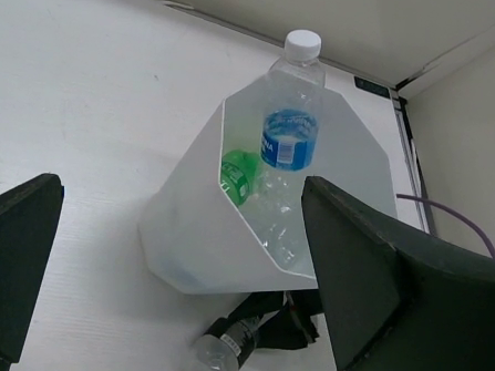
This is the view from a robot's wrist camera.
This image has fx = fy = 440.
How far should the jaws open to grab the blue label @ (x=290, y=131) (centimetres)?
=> About 5.5 cm.
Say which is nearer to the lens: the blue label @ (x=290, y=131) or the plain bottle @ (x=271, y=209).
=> The blue label.
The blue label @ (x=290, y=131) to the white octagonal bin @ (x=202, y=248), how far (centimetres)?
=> About 15.0 cm.
